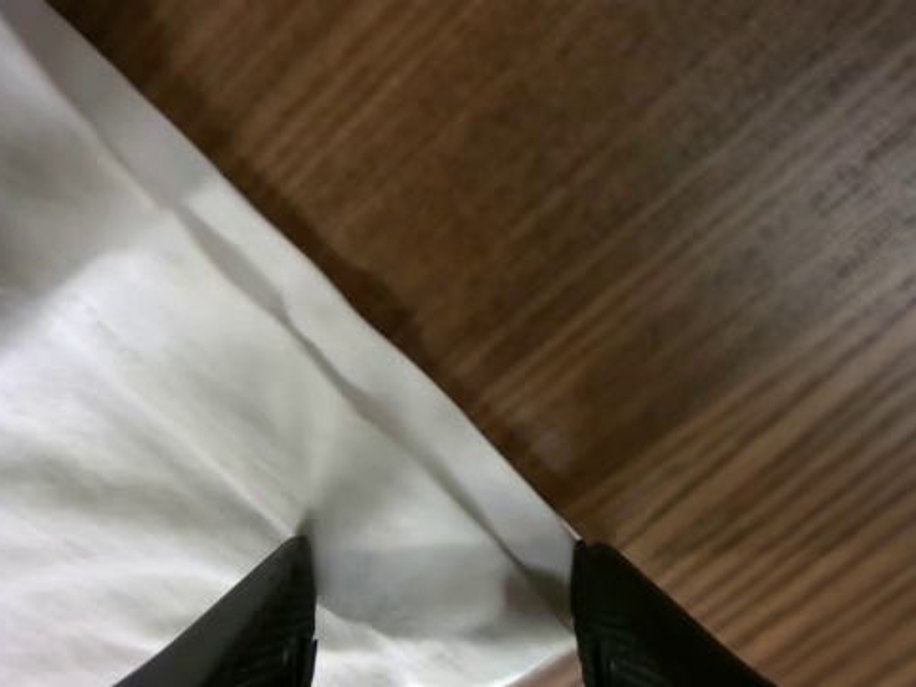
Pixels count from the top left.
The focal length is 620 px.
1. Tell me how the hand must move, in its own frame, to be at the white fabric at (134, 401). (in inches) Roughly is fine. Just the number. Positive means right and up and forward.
[-2, +1, +0]
